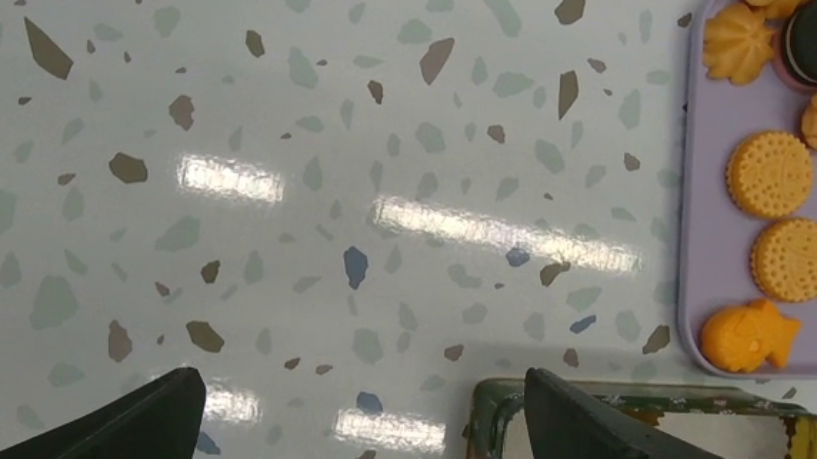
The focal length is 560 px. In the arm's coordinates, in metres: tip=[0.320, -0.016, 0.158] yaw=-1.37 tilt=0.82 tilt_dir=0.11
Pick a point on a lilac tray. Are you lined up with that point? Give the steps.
Lilac tray: pixel (727, 113)
Going straight down, the gripper lands at: (344, 326)
Error right in the picture ≈ 0.214 m
Error up in the picture ≈ 0.119 m
Picture right, in the arm's axes = (cos(yaw), sin(yaw)) = (cos(-1.37), sin(-1.37)) = (0.199, -0.980)
Picture up, in the arm's axes = (-sin(yaw), cos(yaw)) = (0.980, 0.199)
Move = error right × picture right + error up × picture up = 0.214 × (0.199, -0.980) + 0.119 × (0.980, 0.199) = (0.159, -0.186) m
Target = tip + move = (0.320, -0.016) + (0.159, -0.186) = (0.479, -0.202) m
Length of the move = √(0.159² + (-0.186)²) = 0.245 m
Lined up (within 0.02 m)? 0.245 ≥ 0.02, so no
